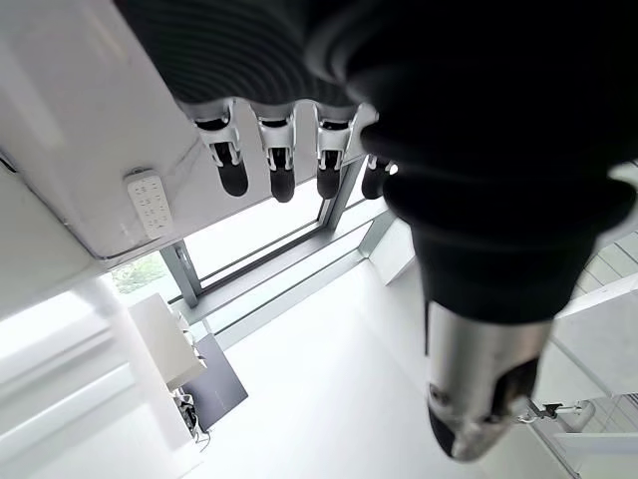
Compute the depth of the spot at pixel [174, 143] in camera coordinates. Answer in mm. 697 millimetres
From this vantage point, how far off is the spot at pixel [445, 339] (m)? 0.068 metres
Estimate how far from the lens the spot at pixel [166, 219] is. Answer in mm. 832 millimetres
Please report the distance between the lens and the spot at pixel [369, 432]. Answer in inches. 91.8 inches
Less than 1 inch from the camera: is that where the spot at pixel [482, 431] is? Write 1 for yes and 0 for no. 0
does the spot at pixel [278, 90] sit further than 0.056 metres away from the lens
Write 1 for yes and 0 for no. 1
